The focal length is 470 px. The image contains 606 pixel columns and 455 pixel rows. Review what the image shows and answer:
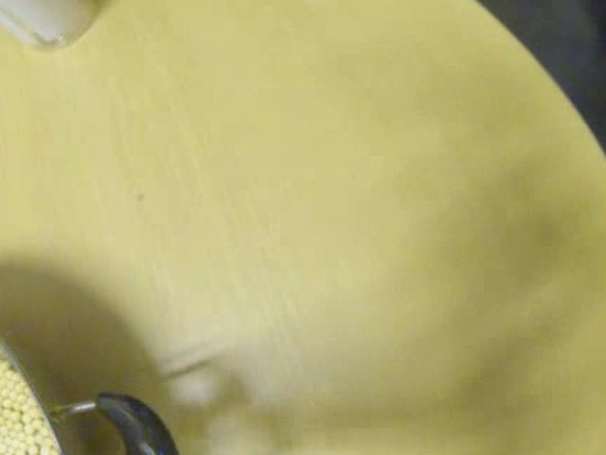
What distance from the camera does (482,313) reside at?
0.224m

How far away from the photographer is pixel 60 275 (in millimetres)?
243

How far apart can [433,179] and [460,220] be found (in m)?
0.028

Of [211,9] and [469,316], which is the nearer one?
[469,316]

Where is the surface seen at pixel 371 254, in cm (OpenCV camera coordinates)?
(3.7, 1.4, 23.6)

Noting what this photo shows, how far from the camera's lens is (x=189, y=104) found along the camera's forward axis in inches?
10.85

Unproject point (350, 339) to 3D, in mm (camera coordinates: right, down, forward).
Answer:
(26, 61, 222)

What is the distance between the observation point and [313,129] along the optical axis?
262 mm

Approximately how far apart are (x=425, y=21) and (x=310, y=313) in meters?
0.241

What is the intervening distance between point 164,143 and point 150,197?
1.62 inches

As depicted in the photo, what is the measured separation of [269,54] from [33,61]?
0.647ft

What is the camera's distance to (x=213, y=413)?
213mm

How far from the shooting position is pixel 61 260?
24.7cm

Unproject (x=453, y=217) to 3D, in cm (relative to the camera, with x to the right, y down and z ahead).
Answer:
(8.5, -0.9, 24.0)

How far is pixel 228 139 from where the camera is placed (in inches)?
10.40

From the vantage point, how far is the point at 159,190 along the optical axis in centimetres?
25.7

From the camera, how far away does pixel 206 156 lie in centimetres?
26.2

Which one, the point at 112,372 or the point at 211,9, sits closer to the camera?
the point at 112,372

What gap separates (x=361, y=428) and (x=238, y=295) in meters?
0.101

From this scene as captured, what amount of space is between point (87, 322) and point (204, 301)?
7.3 cm
